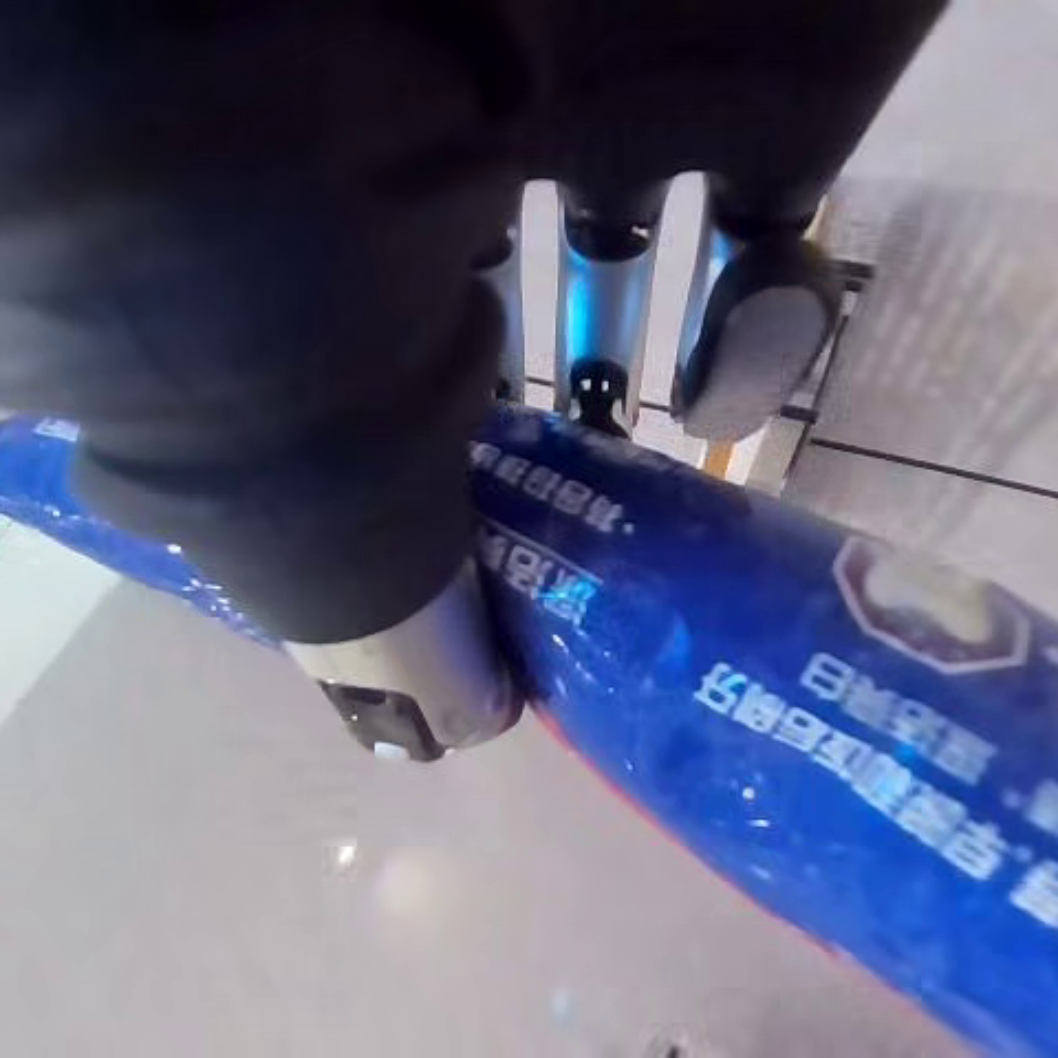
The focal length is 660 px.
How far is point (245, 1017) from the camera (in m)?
0.853
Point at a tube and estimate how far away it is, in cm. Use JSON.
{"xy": [829, 660], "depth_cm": 7.9}
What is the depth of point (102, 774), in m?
0.947
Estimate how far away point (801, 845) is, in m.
0.076
